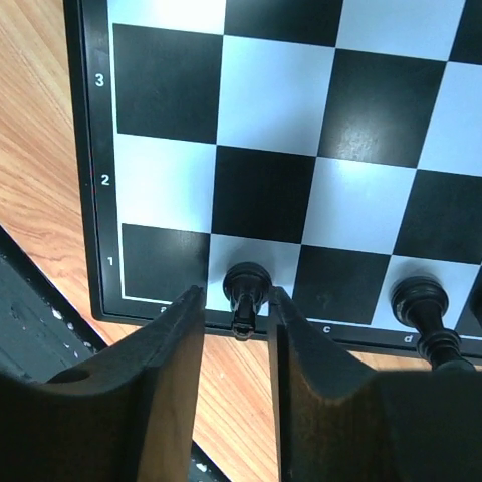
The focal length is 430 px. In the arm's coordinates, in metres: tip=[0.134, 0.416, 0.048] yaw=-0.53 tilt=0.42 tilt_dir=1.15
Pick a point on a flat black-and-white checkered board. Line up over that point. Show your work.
Flat black-and-white checkered board: pixel (354, 206)
Going straight down, the gripper lands at: (236, 291)
Error right in the image ~ 0.039 m
Error up in the image ~ 0.030 m
Image right, in the arm's axes = (cos(yaw), sin(yaw)) = (cos(-0.53), sin(-0.53)) = (0.863, -0.506)
Image up, in the arm's axes = (-sin(yaw), cos(yaw)) = (0.506, 0.863)
Move = error right * image right + error up * image up = 0.039 * (0.863, -0.506) + 0.030 * (0.506, 0.863) = (0.049, 0.006) m
Goal = tip + move = (0.134, 0.416) + (0.049, 0.006) = (0.183, 0.422) m
Length of the move = sqrt(0.049**2 + 0.006**2) = 0.049 m
Lined up before moving (within 0.02 m)? 0.049 >= 0.02, so no
